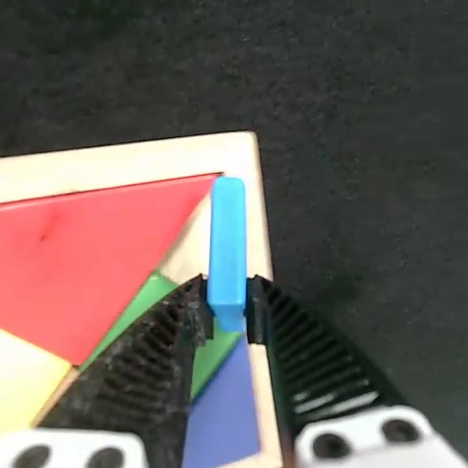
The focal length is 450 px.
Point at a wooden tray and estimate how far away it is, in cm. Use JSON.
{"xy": [98, 158], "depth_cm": 12.7}
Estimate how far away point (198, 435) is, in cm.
15.4
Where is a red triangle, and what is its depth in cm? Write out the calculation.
Pixel: (58, 252)
Edges: (77, 193), (98, 341)
Apparent size = √((98 − 77)² + (341 − 193)²) = 149 px
True size ≈ 4.5 cm
Distance = focal length × true size / apparent size = 450 × 4.5 / 149 = 13.6 cm
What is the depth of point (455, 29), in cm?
17.3
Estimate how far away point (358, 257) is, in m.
0.176
